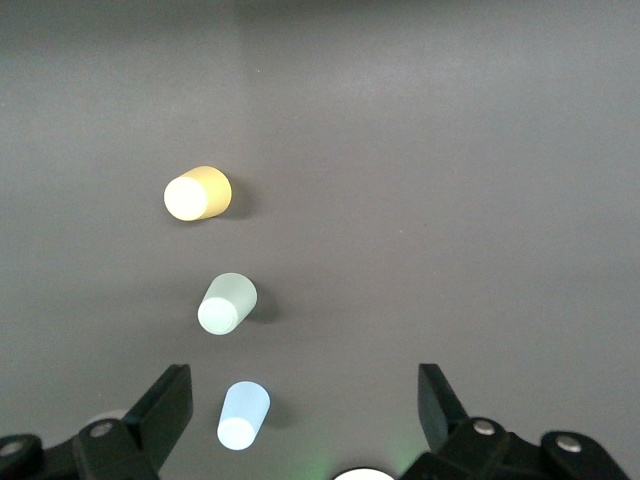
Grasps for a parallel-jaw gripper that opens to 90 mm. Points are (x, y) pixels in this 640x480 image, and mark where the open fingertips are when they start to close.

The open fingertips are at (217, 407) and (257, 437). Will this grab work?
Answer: Yes

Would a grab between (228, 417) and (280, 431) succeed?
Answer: No

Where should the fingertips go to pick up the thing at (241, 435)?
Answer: [[215, 411], [267, 426]]

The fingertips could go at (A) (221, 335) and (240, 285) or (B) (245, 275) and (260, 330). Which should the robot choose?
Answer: A

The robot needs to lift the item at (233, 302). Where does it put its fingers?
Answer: [[199, 291], [249, 321]]

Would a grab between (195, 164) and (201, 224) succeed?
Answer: Yes

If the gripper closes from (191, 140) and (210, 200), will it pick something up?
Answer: No

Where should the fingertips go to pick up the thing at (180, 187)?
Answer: [[185, 166], [210, 223]]

